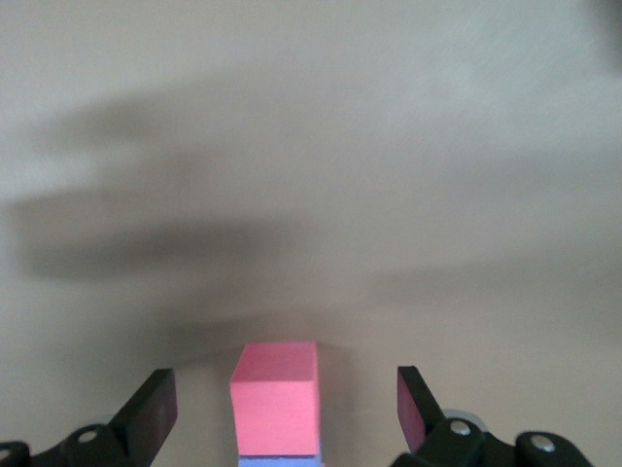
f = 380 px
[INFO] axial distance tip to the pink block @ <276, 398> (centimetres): 7
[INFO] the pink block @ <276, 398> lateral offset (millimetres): 12 left
